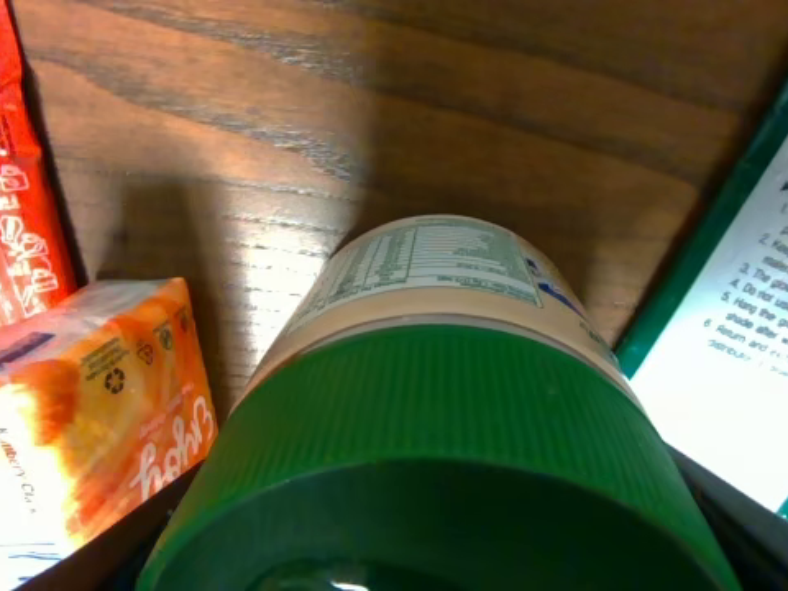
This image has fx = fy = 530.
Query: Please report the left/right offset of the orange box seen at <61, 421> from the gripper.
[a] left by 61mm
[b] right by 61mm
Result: a
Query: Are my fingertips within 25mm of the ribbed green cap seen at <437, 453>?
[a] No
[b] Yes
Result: a
